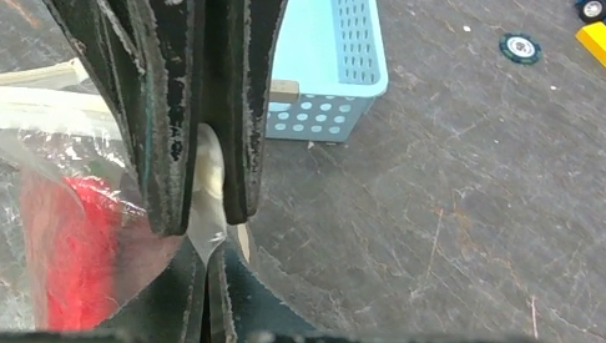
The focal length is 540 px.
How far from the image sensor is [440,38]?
1.827 ft

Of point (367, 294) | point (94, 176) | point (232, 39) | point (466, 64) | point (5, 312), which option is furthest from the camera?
point (466, 64)

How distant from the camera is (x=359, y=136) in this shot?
1.558ft

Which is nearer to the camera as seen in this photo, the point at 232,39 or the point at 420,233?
the point at 232,39

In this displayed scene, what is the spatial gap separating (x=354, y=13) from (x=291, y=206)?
0.582 ft

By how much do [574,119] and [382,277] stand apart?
0.830ft

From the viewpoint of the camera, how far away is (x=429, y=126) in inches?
19.48

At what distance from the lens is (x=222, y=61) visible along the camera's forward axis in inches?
3.87

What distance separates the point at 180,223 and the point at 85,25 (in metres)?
0.050

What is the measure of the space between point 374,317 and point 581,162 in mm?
244

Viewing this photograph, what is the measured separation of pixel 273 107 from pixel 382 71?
0.082 meters

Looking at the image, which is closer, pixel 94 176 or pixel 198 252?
pixel 198 252

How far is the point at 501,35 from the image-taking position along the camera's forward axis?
0.573 meters

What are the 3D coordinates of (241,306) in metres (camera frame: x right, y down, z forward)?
(-0.010, 0.022, 0.089)

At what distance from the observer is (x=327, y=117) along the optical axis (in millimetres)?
426

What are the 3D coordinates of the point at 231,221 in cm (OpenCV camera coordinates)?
(-1.6, 1.1, 11.5)

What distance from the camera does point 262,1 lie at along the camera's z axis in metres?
0.094

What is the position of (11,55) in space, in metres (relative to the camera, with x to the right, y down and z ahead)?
(-0.261, -0.105, 0.449)

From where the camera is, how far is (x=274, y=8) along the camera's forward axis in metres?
0.096

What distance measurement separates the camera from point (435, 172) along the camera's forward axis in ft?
1.543

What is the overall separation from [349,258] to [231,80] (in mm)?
328

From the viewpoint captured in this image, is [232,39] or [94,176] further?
[94,176]

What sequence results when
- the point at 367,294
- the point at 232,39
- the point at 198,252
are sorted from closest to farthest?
1. the point at 232,39
2. the point at 198,252
3. the point at 367,294
